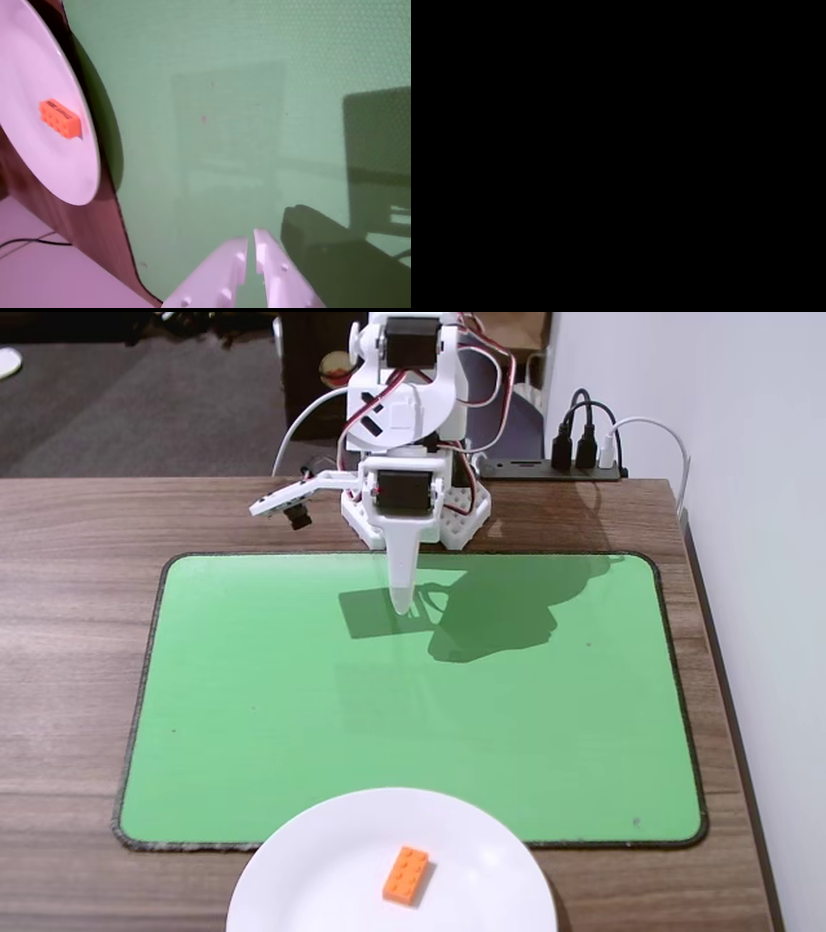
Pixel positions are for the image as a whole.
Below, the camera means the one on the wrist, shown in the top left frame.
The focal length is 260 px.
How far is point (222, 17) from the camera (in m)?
0.110
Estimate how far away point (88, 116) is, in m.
0.166
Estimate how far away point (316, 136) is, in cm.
10.5
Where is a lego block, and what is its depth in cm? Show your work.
Location: (60, 118)
Edges: (40, 104), (81, 133)
Apparent span = sqrt((81 - 40)^2 + (133 - 104)^2) = 50 px
True span: about 3.9 cm
Depth = focal length * true span / apparent span = 260 * 3.9 / 50 = 20.3 cm
